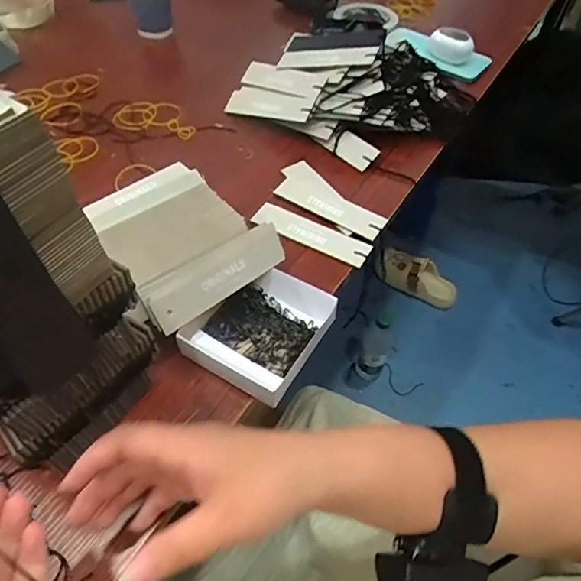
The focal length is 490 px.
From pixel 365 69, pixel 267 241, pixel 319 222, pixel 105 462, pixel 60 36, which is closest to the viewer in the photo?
pixel 105 462

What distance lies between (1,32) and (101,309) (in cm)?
63.6

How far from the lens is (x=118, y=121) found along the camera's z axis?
624 mm

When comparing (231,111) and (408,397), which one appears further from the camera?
(408,397)

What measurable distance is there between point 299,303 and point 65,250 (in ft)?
0.75

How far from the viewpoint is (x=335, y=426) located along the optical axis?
62.9 centimetres

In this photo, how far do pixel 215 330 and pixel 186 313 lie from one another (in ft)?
0.13

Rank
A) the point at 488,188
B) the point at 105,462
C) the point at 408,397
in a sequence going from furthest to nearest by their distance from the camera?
the point at 488,188, the point at 408,397, the point at 105,462

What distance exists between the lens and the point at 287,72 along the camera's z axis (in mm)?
627

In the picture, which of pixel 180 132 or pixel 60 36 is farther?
pixel 60 36

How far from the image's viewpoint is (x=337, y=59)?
586 millimetres

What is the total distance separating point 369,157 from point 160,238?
0.927 ft

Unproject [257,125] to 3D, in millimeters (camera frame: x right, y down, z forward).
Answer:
(-42, -208, 616)

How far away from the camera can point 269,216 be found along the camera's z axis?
1.711 feet

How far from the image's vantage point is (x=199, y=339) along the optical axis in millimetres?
416

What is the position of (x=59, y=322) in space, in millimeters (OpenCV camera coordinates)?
(-108, 15, 229)

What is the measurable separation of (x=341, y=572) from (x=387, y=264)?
3.456 ft

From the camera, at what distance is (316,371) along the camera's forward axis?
4.174 ft

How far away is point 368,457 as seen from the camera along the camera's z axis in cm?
27.9

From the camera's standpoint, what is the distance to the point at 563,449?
1.071 feet

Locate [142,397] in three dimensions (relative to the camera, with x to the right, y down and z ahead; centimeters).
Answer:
(-12.0, 8.7, 39.6)

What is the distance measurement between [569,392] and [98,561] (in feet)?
4.13

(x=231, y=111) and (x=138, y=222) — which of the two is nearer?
(x=138, y=222)
